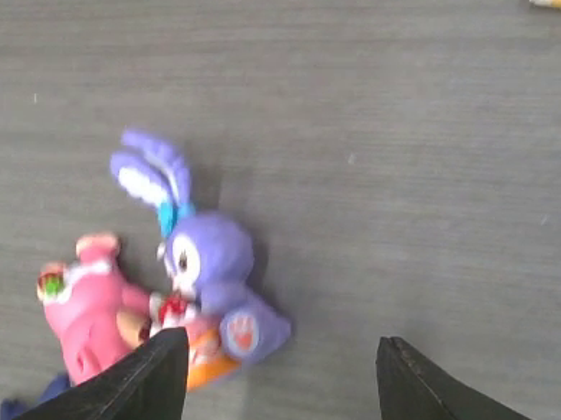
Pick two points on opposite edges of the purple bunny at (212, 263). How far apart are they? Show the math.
Physical size ≈ 8.5 cm
Edges: (142, 132), (263, 358)
Apparent size = √((263 - 142)² + (358 - 132)²) = 256 px
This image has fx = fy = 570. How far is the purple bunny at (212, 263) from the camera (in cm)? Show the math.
Depth = focal length · physical size / apparent size = 570 · 8.5 / 256 = 18.9 cm
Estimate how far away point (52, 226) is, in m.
0.236
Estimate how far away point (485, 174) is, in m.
0.195
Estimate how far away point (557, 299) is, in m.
0.184
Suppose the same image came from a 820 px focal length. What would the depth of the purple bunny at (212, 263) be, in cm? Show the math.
Depth = focal length · physical size / apparent size = 820 · 8.5 / 256 = 27.2 cm
